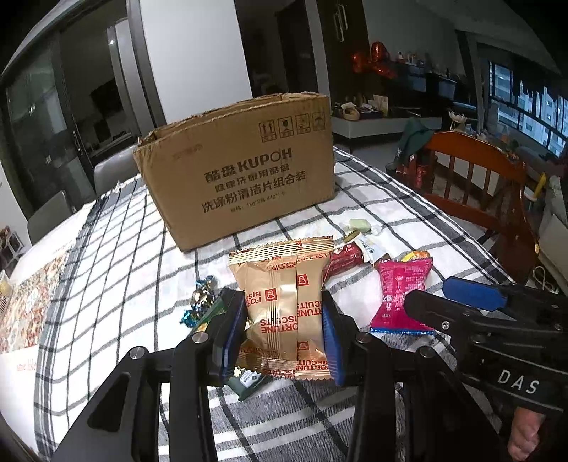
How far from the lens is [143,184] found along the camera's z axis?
0.528m

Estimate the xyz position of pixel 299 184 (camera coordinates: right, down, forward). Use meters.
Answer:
(0.023, -0.073, 0.275)

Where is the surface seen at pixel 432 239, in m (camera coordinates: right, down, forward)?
(0.191, -0.003, 0.228)

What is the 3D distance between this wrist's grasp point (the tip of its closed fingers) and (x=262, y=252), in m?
0.031

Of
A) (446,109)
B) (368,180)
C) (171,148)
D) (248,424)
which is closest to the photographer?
(248,424)

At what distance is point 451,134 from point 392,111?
2.559 m

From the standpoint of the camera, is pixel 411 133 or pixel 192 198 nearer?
pixel 192 198

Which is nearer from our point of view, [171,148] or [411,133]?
[171,148]

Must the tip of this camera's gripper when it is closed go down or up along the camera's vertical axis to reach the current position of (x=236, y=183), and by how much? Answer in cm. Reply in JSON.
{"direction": "up", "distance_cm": 10.1}

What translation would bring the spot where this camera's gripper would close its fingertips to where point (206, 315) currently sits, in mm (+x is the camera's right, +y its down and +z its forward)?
(-70, 34, 58)

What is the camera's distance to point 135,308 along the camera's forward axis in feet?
0.712

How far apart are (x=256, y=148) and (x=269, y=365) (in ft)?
0.683

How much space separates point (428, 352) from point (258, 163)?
23.3 cm

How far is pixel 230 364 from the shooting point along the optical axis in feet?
0.238

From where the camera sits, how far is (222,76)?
1.065 metres

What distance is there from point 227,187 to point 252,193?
0.106 feet

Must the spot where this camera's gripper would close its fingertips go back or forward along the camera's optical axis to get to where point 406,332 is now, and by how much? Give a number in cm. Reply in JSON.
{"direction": "forward", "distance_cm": 1.9}

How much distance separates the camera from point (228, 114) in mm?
189

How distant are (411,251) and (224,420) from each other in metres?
0.255

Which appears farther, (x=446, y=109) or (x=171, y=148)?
(x=446, y=109)

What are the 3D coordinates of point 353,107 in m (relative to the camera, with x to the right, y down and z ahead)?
(0.765, -1.421, 1.912)

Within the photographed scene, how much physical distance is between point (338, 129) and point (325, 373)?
8.477 feet

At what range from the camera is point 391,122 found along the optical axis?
2080mm

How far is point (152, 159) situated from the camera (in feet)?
0.603

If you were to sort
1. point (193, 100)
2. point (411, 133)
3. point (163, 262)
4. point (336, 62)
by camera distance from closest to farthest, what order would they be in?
point (163, 262)
point (411, 133)
point (193, 100)
point (336, 62)

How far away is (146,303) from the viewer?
22.1 centimetres

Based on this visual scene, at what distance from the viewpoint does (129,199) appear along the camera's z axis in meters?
0.476
